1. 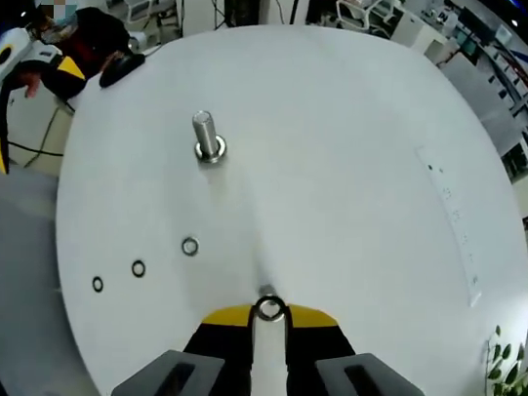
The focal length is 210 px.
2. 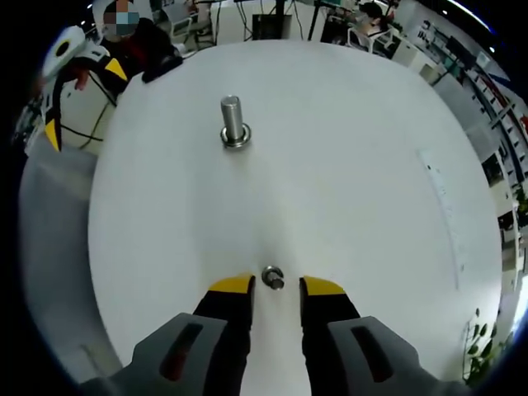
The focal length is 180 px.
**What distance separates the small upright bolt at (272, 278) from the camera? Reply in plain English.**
From where the picture was taken, the small upright bolt at (272, 278) is about 6.0 in away.

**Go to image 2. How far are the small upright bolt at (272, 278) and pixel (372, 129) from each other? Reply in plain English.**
A string stretched from the small upright bolt at (272, 278) to pixel (372, 129) would measure 10.4 in.

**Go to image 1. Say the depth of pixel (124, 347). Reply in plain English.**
The z-distance from the camera to pixel (124, 347) is 5.6 in.

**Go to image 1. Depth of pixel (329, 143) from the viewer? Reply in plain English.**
The camera sees pixel (329, 143) at a depth of 10.0 in.

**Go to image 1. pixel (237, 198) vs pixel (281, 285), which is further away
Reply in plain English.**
Of pixel (237, 198) and pixel (281, 285), the more distant from the viewpoint is pixel (237, 198).

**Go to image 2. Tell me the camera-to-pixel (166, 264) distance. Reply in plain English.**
The depth of pixel (166, 264) is 6.1 in.

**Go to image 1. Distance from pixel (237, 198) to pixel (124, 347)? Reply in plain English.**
In the real scene, pixel (124, 347) and pixel (237, 198) are separated by 8.5 in, point to point.

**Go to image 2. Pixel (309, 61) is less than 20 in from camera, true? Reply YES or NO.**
YES

